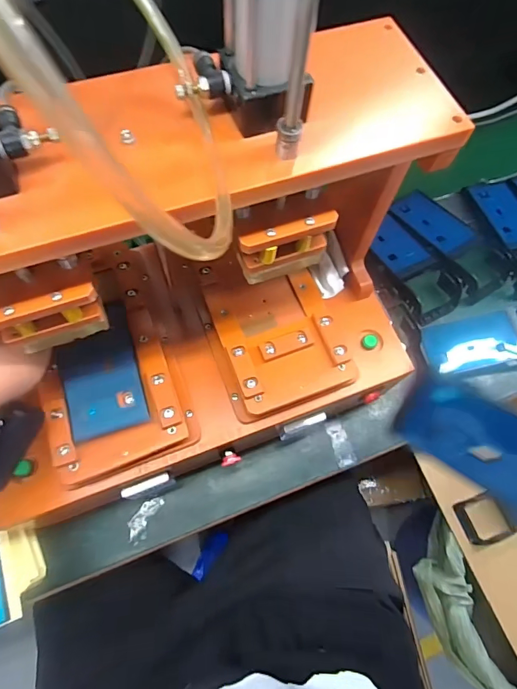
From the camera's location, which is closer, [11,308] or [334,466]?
[11,308]

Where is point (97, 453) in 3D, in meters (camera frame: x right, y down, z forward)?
(-0.148, 0.100, 0.376)

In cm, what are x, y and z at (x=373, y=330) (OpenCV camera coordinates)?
(13.1, -1.6, 47.0)

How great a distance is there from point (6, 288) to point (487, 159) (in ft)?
3.205

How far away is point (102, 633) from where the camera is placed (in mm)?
568

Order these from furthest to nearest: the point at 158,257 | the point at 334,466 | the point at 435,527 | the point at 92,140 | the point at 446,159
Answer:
the point at 435,527
the point at 334,466
the point at 158,257
the point at 446,159
the point at 92,140

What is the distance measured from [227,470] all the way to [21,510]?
22.5 centimetres

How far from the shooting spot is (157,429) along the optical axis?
38.1 cm

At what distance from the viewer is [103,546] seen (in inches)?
18.93

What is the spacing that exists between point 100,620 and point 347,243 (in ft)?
1.987

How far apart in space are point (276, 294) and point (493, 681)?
75.0 cm

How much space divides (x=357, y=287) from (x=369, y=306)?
2.7 cm

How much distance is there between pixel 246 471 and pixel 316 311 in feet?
0.733

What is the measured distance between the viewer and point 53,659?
53.9cm

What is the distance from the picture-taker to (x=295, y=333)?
41.9cm

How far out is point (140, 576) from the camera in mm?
615

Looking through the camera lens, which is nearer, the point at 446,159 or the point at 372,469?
the point at 446,159

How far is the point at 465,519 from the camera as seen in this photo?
75.8 cm

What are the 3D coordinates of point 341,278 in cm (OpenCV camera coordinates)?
(9.7, -7.7, 47.9)

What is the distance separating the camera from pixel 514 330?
0.583m

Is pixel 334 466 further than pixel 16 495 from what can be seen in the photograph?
Yes

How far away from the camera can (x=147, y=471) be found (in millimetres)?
400

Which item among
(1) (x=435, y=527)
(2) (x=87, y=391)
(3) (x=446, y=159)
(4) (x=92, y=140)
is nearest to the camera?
(4) (x=92, y=140)
